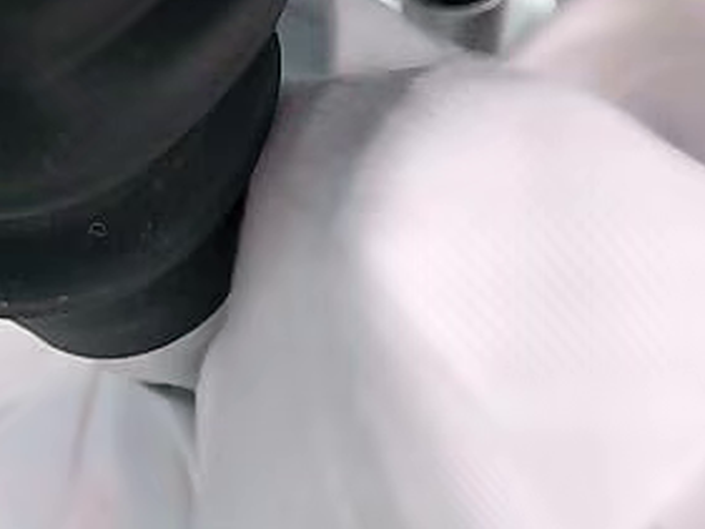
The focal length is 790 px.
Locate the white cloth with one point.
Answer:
(550, 487)

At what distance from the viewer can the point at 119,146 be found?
0.220 feet

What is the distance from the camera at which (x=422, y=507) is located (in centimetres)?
8.8

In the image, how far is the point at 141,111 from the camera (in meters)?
0.067

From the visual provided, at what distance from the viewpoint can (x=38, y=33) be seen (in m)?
0.057

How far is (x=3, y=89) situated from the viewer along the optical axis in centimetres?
5.9
